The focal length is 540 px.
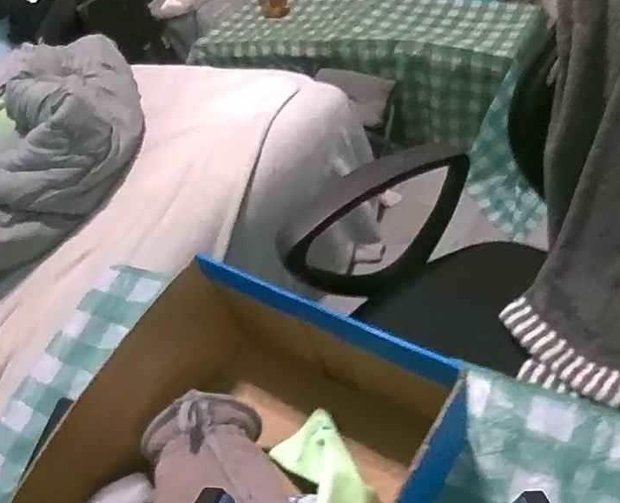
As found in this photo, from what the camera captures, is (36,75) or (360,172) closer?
(360,172)

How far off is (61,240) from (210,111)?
1.501 ft

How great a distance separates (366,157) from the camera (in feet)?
4.535

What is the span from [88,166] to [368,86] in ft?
2.708

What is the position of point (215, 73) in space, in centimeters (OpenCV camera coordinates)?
(-26.2, -49.7, 140.9)

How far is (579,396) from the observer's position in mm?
552

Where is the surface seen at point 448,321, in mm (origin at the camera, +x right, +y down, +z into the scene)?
(181, 89, 683)

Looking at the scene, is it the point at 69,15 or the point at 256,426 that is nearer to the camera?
the point at 256,426

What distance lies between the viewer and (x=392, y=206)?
1.537 m

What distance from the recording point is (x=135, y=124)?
1241 millimetres

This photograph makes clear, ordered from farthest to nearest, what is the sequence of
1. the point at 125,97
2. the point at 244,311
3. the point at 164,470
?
the point at 125,97
the point at 244,311
the point at 164,470

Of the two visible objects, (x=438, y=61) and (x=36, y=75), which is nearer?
(x=36, y=75)

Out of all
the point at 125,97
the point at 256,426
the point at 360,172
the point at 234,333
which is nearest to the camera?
the point at 256,426

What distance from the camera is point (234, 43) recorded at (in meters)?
1.749

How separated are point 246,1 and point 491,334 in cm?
181.1

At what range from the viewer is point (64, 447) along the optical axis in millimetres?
332

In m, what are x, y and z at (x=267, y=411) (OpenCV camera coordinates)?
(-0.035, 0.127, 0.415)

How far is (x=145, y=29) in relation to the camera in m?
1.882

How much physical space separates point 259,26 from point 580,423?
1.791m

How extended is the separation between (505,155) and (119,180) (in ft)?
3.334

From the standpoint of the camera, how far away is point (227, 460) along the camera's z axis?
326 mm

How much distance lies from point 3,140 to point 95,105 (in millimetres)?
305

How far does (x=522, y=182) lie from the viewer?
4.778 feet
